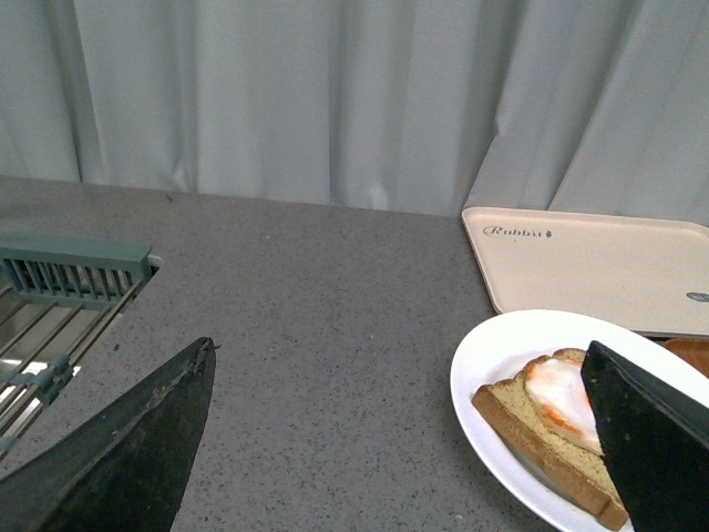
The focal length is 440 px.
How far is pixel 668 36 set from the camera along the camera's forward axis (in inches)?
20.90

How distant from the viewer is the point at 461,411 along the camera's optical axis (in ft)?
1.06

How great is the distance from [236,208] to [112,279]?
20.4 cm

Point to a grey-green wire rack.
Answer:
(61, 300)

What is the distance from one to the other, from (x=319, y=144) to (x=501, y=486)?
48.9 cm

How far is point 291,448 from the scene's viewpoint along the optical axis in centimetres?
33.1

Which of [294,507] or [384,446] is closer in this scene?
[294,507]

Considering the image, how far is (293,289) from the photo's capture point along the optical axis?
503mm

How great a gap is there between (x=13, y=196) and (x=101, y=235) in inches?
7.85

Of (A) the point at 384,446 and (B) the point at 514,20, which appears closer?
(A) the point at 384,446

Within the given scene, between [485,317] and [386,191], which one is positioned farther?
[386,191]

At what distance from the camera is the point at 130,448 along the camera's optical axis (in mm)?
67

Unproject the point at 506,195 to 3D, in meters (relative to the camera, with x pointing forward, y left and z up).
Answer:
(0.667, -0.230, 0.116)

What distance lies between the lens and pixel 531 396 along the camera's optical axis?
1.110 feet

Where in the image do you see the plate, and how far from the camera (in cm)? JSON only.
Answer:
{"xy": [487, 367], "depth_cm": 38.5}

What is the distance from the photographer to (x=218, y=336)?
431mm

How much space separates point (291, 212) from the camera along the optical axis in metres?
0.67

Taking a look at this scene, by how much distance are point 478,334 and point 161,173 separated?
545 millimetres

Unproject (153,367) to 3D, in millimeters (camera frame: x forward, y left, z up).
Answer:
(393, 179, -85)
